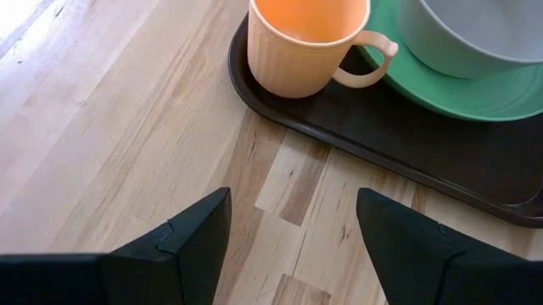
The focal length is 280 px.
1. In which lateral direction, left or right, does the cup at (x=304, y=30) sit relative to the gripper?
My answer: right.
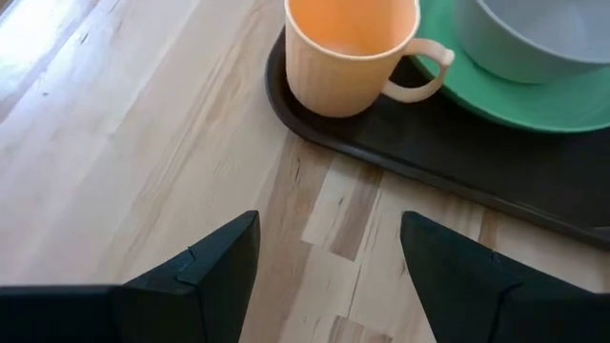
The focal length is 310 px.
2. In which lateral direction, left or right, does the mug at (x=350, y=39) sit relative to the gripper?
My answer: right.
